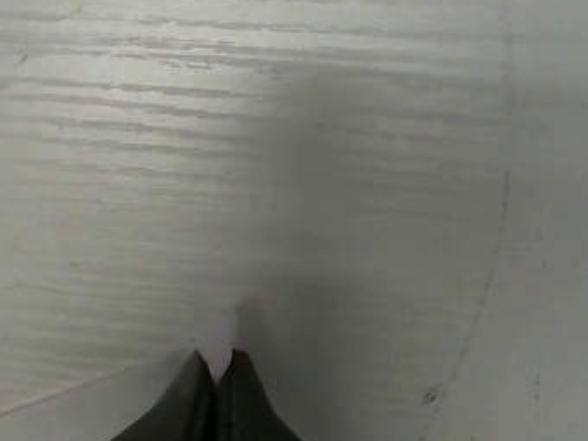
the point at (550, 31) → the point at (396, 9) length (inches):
1.2
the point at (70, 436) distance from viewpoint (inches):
5.8
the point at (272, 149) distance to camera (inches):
5.5
